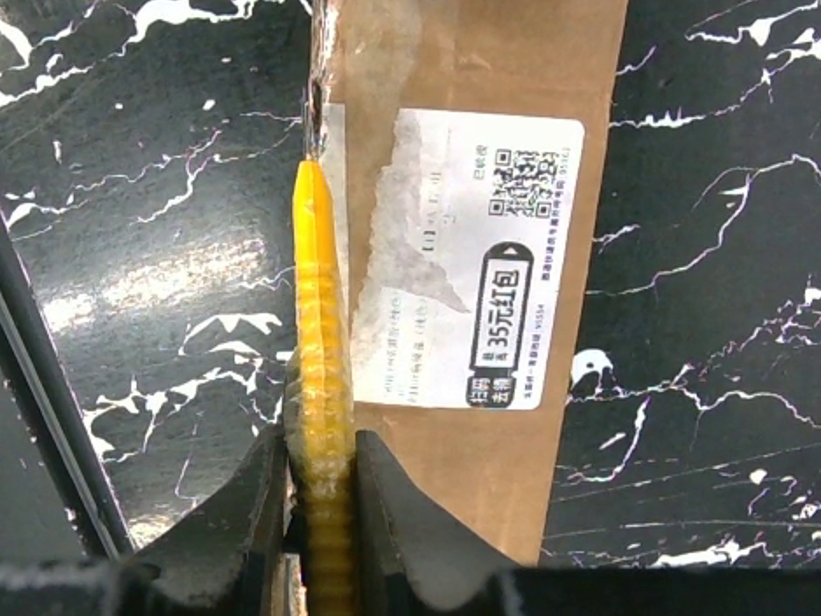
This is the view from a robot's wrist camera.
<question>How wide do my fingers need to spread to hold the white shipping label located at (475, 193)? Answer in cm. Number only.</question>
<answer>4.9</answer>
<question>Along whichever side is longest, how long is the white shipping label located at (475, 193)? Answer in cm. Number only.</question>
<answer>7.5</answer>
